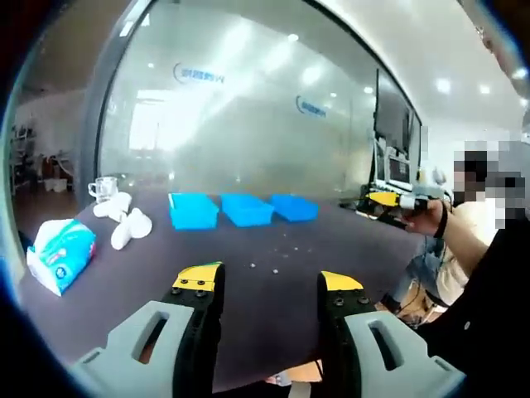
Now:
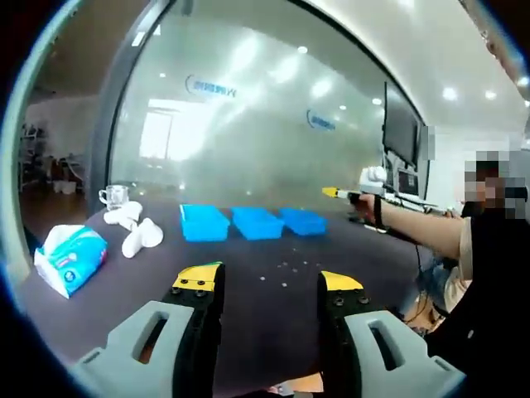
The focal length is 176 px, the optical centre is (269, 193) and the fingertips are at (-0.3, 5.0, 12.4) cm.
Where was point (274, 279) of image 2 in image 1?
[264, 266]
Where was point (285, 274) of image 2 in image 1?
[276, 260]
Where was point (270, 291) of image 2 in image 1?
[263, 281]
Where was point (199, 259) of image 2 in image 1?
[190, 250]
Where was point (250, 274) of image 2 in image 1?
[240, 261]
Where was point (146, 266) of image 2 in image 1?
[137, 258]
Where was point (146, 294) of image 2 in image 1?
[139, 288]
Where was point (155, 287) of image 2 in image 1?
[146, 279]
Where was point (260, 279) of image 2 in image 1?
[250, 266]
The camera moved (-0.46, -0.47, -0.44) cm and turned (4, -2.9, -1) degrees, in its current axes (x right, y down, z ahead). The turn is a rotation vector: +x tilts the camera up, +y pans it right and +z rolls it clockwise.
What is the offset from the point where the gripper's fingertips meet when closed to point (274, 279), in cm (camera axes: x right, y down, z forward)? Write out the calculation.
Same point in image 1: (264, 266)
Lens distortion: small
Corrected for the turn = (264, 266) rotated by (-4, 2.9, 1) degrees = (271, 281)
Parallax in x = 271 − 274 = -3 px, too small to triangulate
Depth by eye ≈ 30.0 cm
Right of the camera ≈ 0.8 cm
Down from the camera ≈ 16.1 cm
Offset = (right, down, depth) − fingertips = (0.8, 16.1, 30.0) − (-0.3, 5.0, 12.4) = (1.1, 11.1, 17.6) cm
Is that point where the fingertips would close? no
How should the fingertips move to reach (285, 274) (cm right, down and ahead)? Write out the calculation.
Same point in image 1: (276, 260)
Lens distortion: small
Corrected for the turn = (276, 260) rotated by (-4, 2.9, 1) degrees = (284, 275)
Parallax in x = 284 − 285 = -1 px, too small to triangulate
Depth by eye ≈ 32.6 cm
Right of the camera ≈ 3.1 cm
Down from the camera ≈ 16.2 cm
Offset = (right, down, depth) − fingertips = (3.1, 16.2, 32.6) − (-0.3, 5.0, 12.4) = (3.4, 11.2, 20.2) cm
Is that point where the fingertips would close? no
